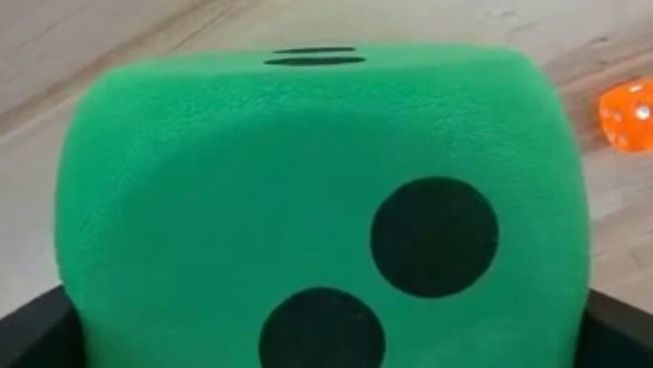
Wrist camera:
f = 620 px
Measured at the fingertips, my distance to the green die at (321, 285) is 3 cm.
